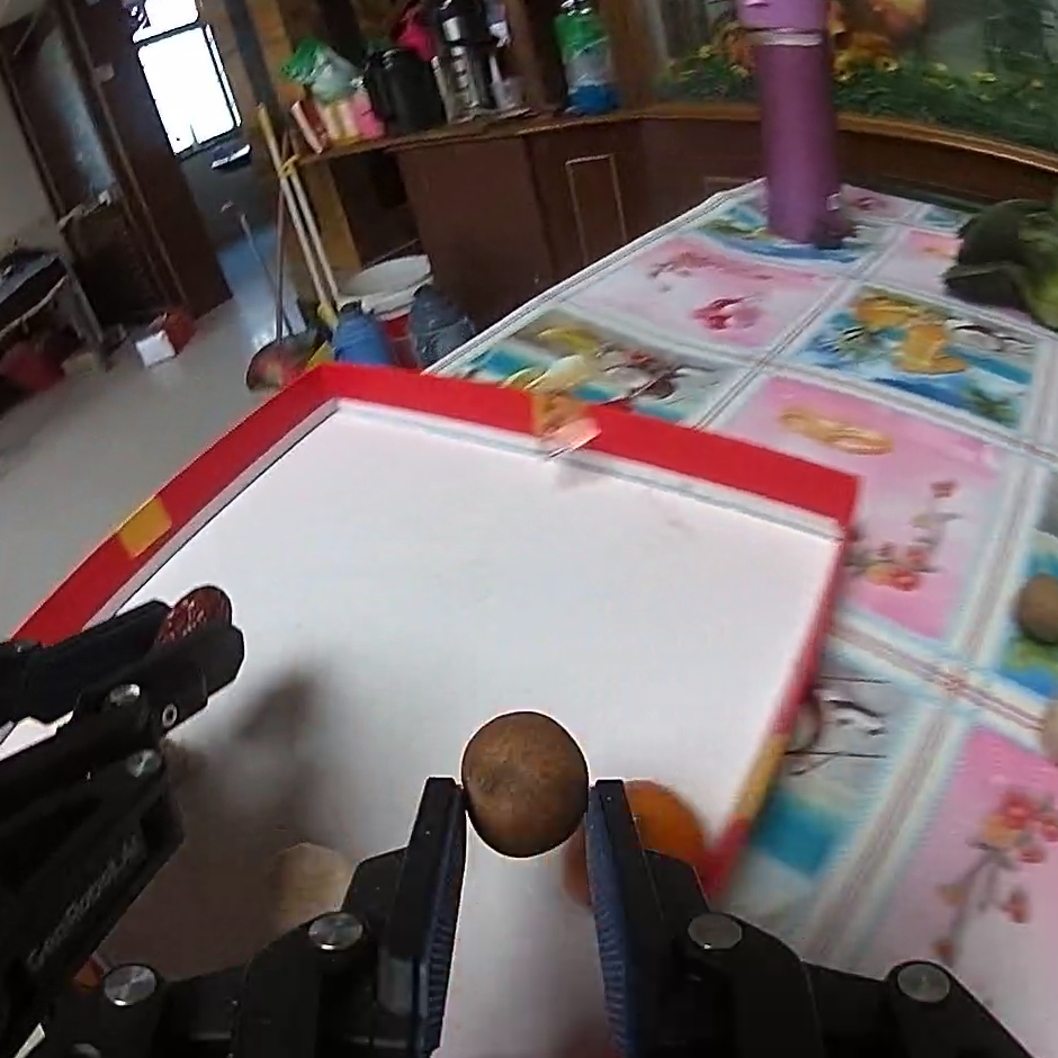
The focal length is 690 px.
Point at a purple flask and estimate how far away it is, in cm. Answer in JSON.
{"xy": [810, 129], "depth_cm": 37.7}
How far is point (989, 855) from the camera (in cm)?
15.0
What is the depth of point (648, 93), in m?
1.135
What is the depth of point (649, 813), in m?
0.145
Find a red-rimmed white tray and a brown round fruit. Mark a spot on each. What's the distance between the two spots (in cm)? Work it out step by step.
Red-rimmed white tray: at (422, 576), depth ≈ 25.0 cm
Brown round fruit: at (522, 764), depth ≈ 11.7 cm
Gap in the image plane ≈ 5.5 cm
Depth gap = 25.0 − 11.7 = 13.3 cm
Distance = √(gap in the image plane² + depth gap²) = √(5.5² + 13.3²) = 14.4 cm
